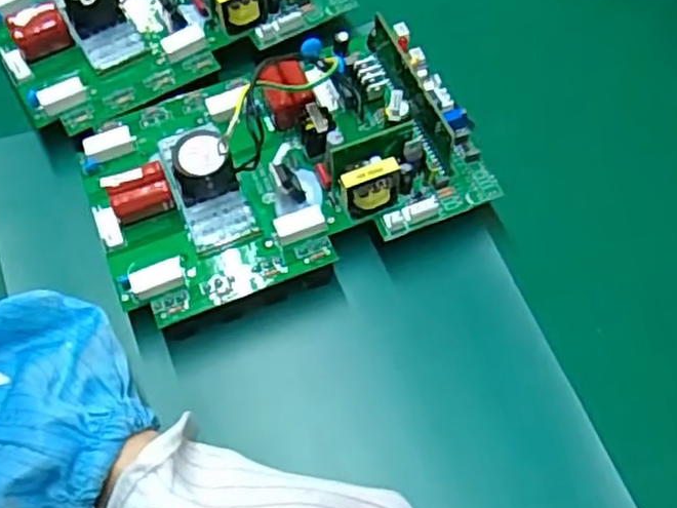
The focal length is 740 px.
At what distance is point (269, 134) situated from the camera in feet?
1.196

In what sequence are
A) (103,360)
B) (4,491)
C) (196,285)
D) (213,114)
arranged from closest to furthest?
(4,491) < (103,360) < (196,285) < (213,114)

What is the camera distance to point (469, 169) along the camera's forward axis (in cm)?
35.5

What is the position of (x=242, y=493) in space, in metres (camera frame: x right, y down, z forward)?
(-0.032, 0.080, 0.250)

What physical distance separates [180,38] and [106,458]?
0.220m

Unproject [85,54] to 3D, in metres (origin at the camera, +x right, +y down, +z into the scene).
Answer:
(-0.131, -0.103, 0.383)

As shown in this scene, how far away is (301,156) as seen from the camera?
0.357 meters

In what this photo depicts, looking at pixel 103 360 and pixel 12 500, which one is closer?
pixel 12 500

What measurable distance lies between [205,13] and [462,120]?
162 millimetres

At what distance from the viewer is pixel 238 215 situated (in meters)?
0.339

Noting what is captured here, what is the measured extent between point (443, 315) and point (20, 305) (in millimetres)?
183

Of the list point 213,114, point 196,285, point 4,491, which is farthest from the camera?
point 213,114

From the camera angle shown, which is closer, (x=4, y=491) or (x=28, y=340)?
(x=4, y=491)

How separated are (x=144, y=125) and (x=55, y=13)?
0.251 ft

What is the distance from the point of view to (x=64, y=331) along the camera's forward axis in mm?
299

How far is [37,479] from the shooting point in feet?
0.820

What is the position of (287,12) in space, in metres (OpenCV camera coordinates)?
(-0.027, -0.130, 0.400)

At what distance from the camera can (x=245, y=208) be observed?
34.0cm

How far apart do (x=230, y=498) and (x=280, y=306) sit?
122 millimetres

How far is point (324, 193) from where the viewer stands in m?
0.347

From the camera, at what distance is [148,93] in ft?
1.242

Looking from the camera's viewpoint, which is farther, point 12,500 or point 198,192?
point 198,192

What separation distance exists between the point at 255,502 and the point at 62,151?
8.86 inches
